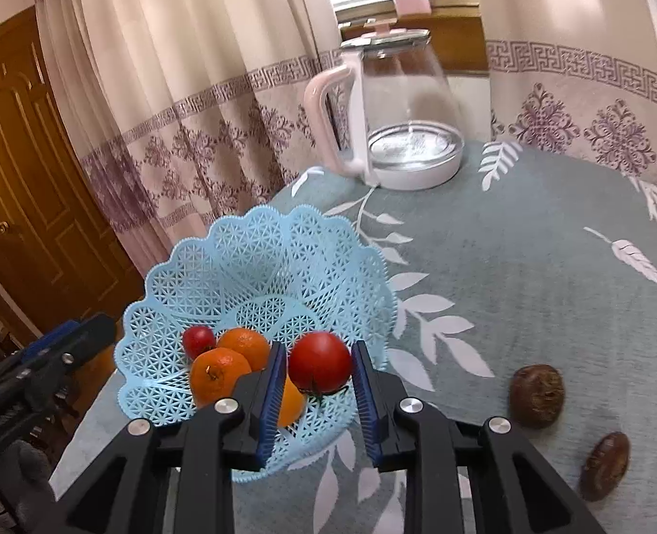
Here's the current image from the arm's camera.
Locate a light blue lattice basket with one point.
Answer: 273,254
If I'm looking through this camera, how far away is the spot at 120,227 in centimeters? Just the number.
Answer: 121.5
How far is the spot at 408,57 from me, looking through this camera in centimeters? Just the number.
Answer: 25.7
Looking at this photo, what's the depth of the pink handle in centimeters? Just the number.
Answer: 28.1
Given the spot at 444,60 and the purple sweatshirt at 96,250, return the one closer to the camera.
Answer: No purple sweatshirt in view.
